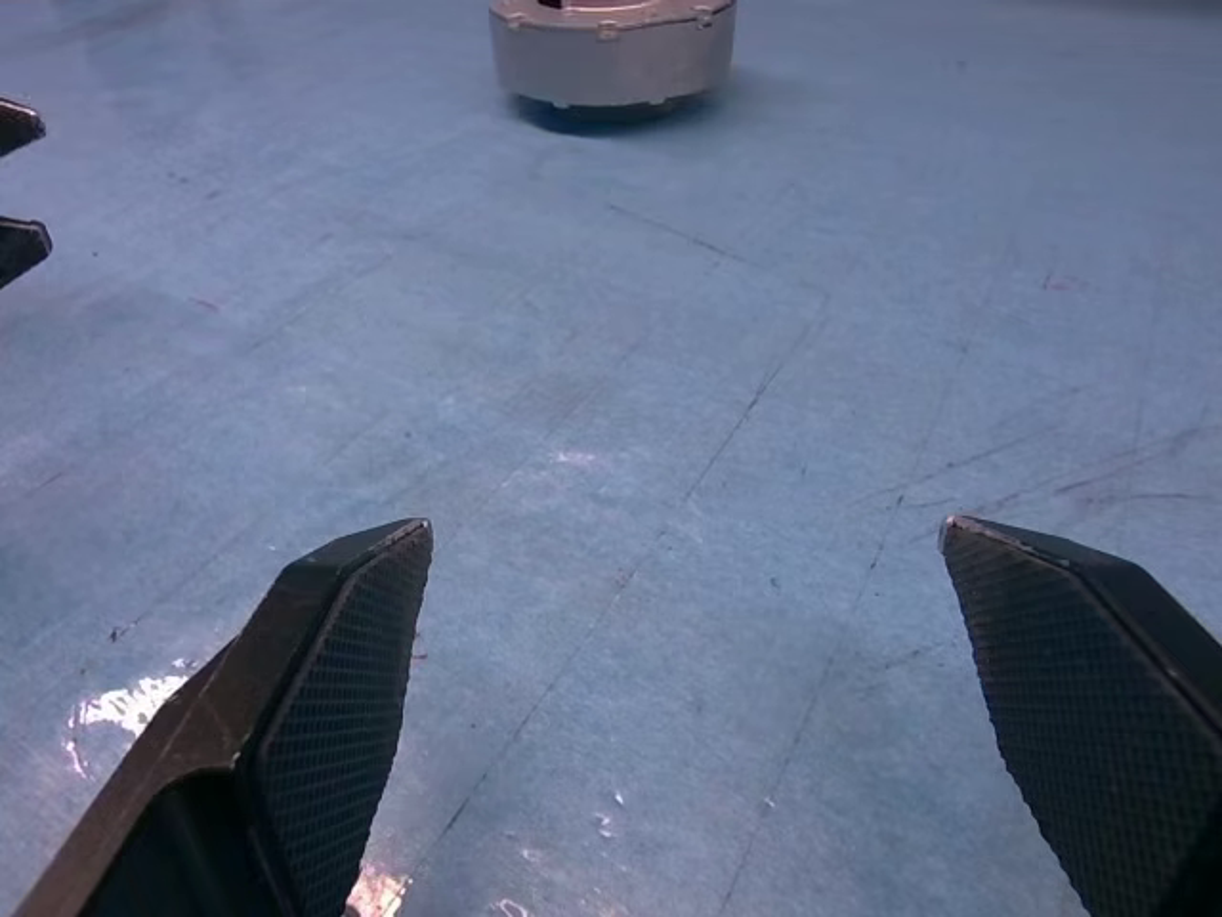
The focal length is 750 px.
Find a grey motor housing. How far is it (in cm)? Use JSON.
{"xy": [579, 52], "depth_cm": 26.4}
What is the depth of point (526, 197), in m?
0.251
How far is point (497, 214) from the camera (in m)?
0.243
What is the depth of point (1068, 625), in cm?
7.5
